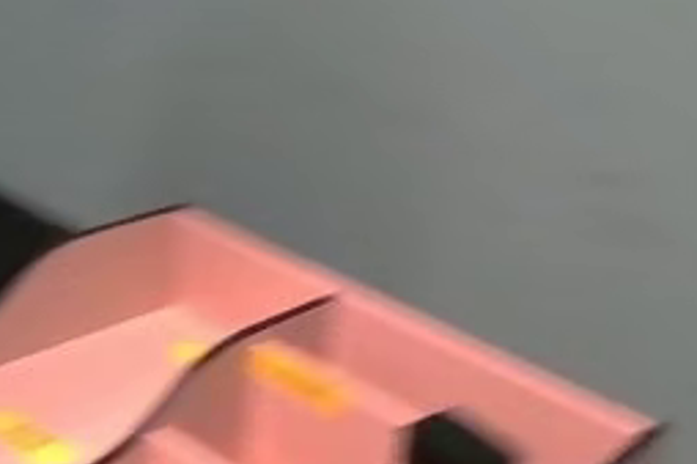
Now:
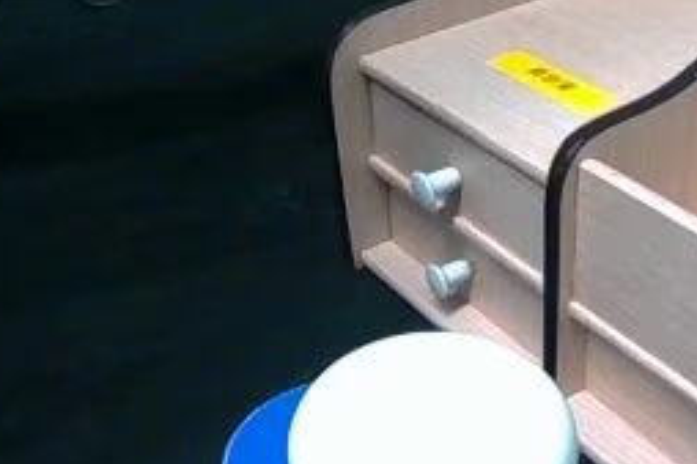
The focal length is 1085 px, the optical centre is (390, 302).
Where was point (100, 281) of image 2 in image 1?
out of view
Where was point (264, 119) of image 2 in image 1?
out of view
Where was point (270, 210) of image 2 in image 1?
out of view
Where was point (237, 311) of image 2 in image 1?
out of view
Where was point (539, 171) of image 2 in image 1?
out of view
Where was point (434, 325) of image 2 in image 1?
out of view
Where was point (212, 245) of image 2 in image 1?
out of view
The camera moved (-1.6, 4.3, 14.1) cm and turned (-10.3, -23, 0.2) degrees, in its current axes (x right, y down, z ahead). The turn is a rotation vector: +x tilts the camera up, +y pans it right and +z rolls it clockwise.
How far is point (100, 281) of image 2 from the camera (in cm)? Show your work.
Same point in image 1: out of view, so can't triangulate
Depth by eye ≈ 41.6 cm
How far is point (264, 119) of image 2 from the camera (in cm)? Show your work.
Same point in image 1: out of view, so can't triangulate
Depth by eye ≈ 51.4 cm
